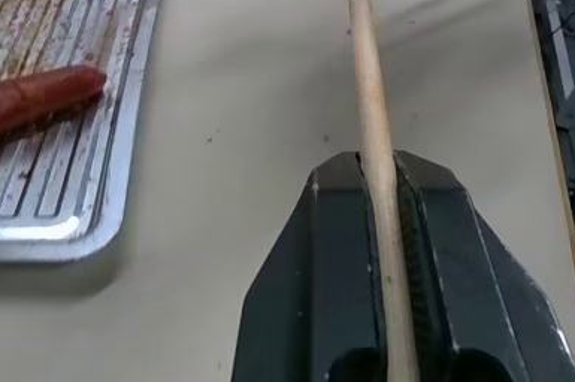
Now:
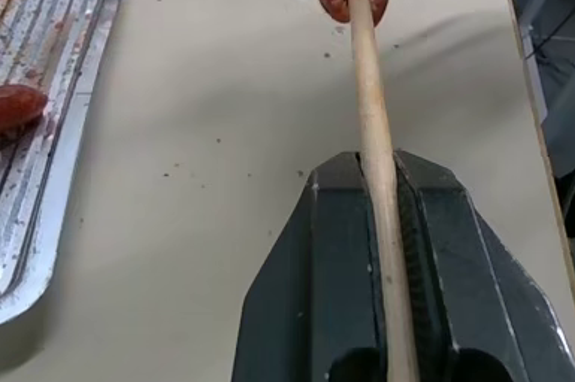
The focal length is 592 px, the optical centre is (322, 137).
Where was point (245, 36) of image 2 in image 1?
[274, 17]
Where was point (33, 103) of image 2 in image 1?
[95, 81]
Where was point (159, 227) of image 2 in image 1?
[206, 183]
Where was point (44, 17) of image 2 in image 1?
[96, 5]
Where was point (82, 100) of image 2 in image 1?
[137, 77]
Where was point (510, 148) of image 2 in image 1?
[517, 114]
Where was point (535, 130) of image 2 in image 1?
[542, 98]
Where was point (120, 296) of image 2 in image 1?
[177, 237]
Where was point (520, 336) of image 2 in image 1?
on the gripper
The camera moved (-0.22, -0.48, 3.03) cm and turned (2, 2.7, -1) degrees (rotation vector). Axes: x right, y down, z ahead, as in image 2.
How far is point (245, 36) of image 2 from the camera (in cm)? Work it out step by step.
Match in image 1: (274, 17)
Lens distortion: small
With the camera's turn undone = (274, 17) rotated by (-2, -2.7, 1) degrees = (248, 37)
Shift in x = 248 - 245 = 3 px, too small to triangulate
Depth ~ 29.0 cm
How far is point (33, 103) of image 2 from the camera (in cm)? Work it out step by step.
Match in image 1: (95, 81)
Lens distortion: small
With the camera's turn undone = (95, 81) rotated by (-2, -2.7, 1) degrees = (64, 97)
Shift in x = 64 - 33 = 31 px
Pixels from centre = 64 - 322 = -258 px
Depth = (focal length * move right - pixels from centre * move ahead) / shift = (592 * (-0.22) - (-258) * 3.03) / 31 = (-130.24 - (-781.74)) / 31 = 651.5 / 31 = 21.0 cm
